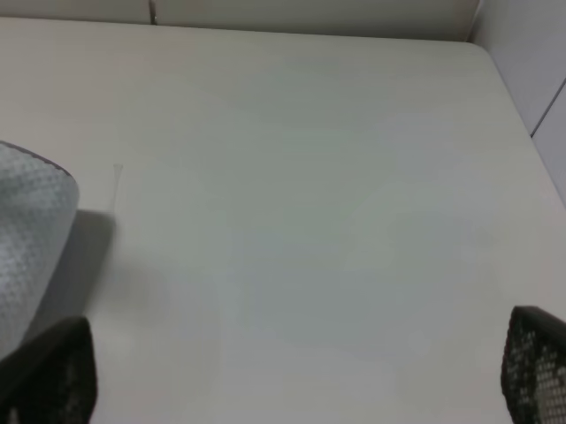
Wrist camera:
Say whether the towel at (30, 220) sits closer to the lens than point (460, 243) does.
A) No B) Yes
=> B
Is point (347, 210) or is point (55, 220) the farther one from the camera?
A) point (347, 210) B) point (55, 220)
=> A
how far apart point (9, 271) and the towel at (30, 220)
A) 21 millimeters B) 11 millimeters C) 41 millimeters
=> C
Now determine: point (106, 292) or point (121, 40), which is farther from the camera?
A) point (106, 292) B) point (121, 40)
=> B
am i right that point (348, 79) is further from camera than point (9, 271)
A) Yes B) No
=> A
